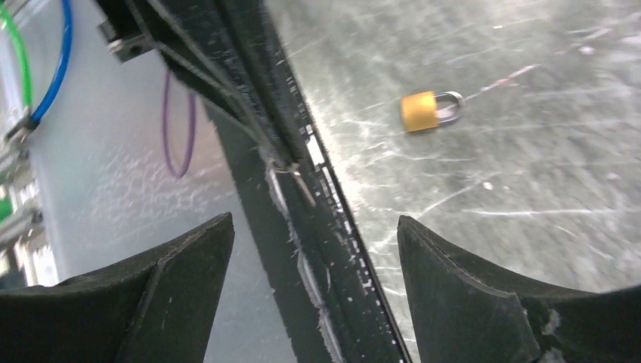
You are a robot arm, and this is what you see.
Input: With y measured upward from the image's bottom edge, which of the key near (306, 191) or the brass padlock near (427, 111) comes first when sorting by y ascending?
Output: the key
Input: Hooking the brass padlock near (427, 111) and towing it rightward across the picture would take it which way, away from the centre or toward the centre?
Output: away from the centre
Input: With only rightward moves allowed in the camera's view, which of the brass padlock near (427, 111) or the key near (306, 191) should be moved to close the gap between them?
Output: the key
